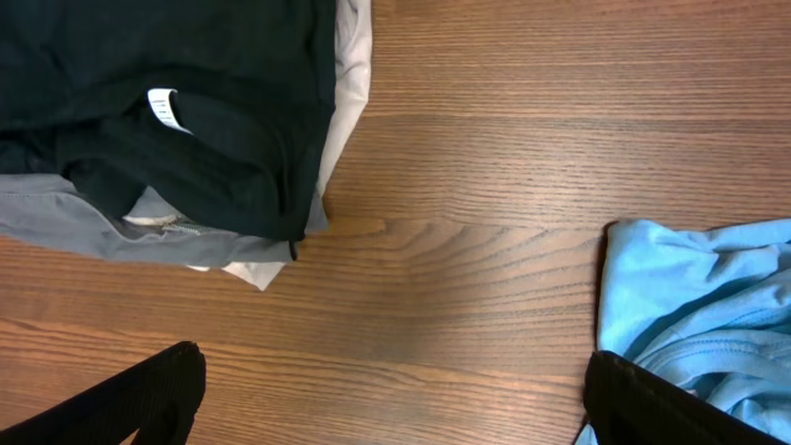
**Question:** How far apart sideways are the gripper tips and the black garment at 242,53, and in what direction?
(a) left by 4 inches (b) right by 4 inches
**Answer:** a

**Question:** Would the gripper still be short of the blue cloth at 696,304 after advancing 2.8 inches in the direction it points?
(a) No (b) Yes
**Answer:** b

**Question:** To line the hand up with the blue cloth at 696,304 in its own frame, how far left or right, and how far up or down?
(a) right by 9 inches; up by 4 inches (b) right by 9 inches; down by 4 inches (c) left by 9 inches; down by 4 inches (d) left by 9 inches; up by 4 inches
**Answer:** b

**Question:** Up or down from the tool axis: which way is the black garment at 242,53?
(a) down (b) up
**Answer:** b

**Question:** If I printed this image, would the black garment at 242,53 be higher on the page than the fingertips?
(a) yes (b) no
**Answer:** a

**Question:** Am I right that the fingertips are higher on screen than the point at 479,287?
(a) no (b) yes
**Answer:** a

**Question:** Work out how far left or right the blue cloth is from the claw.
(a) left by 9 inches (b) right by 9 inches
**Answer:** b

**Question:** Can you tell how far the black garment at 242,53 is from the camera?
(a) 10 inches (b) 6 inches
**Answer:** a

